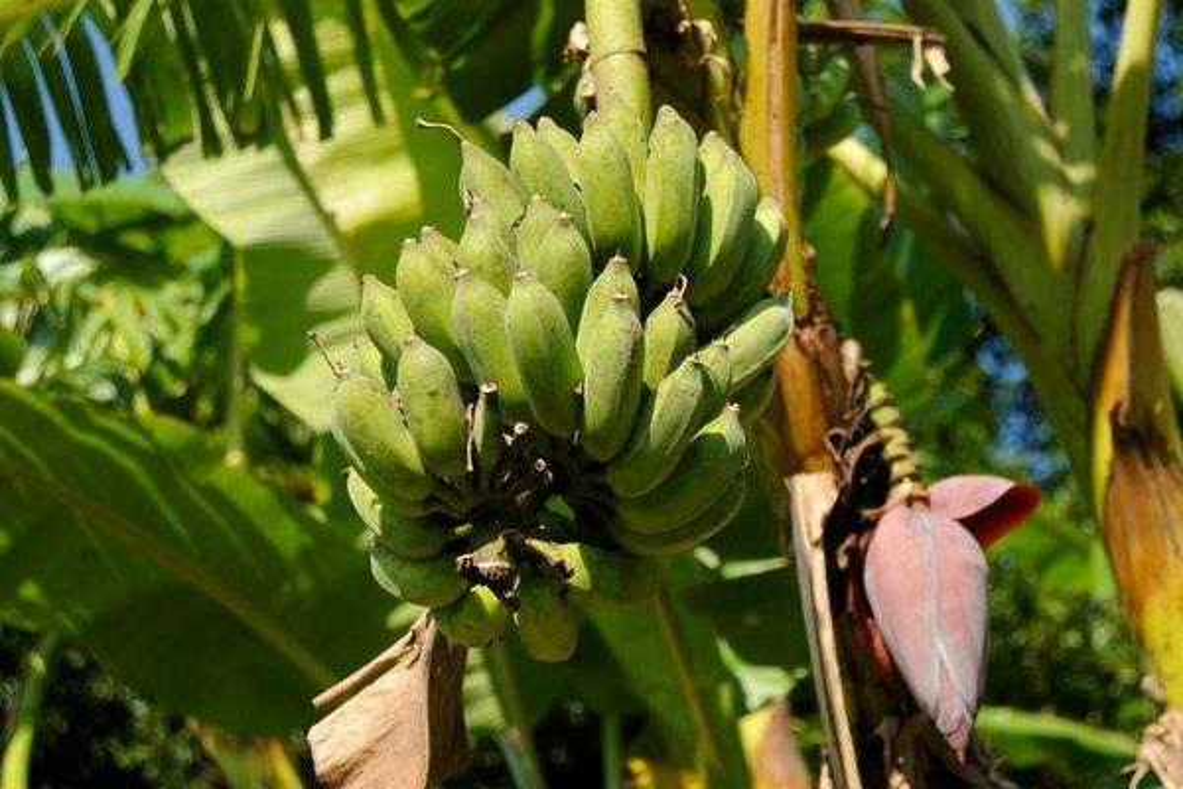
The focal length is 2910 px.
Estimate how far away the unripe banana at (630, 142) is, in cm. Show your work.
Opposite edges: (598, 98), (644, 189)
Actual span ≈ 7.0 cm
Apparent span = √((644 - 598)² + (189 - 98)²) = 102 px
Depth = focal length · actual span / apparent span = 2910 · 7.0 / 102 = 199.7 cm
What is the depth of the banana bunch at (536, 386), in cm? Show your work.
Opposite edges: (547, 120), (547, 663)
Actual span ≈ 34.6 cm
Apparent span = 663 - 120 = 543 px
Depth = focal length · actual span / apparent span = 2910 · 34.6 / 543 = 185.4 cm
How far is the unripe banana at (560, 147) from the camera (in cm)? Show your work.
Opposite edges: (536, 123), (577, 175)
Actual span ≈ 4.5 cm
Apparent span = √((577 - 536)² + (175 - 123)²) = 66 px
Depth = focal length · actual span / apparent span = 2910 · 4.5 / 66 = 198.4 cm
